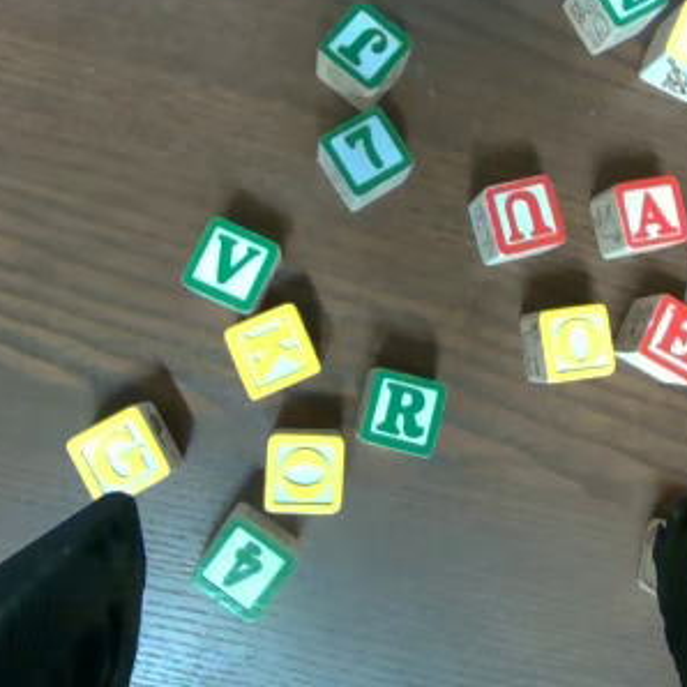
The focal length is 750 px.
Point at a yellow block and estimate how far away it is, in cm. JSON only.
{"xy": [268, 342], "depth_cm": 29.6}
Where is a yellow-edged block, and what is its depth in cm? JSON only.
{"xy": [125, 455], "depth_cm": 28.4}
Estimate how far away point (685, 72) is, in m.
0.34
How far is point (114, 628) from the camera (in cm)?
8.9
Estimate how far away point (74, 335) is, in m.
0.32
